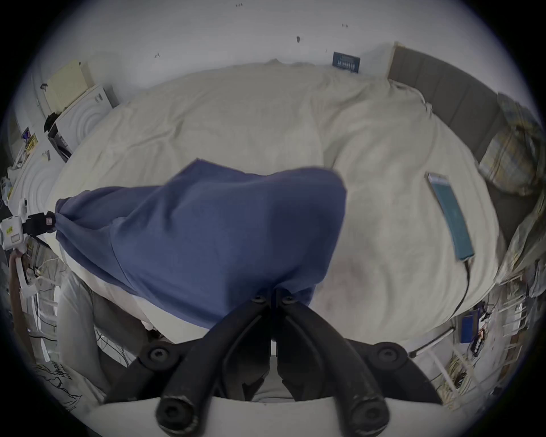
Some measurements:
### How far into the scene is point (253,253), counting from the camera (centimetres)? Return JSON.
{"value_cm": 13.6}

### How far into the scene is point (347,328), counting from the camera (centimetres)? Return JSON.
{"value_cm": 11.7}

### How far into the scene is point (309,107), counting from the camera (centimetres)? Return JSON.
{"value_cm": 27.6}

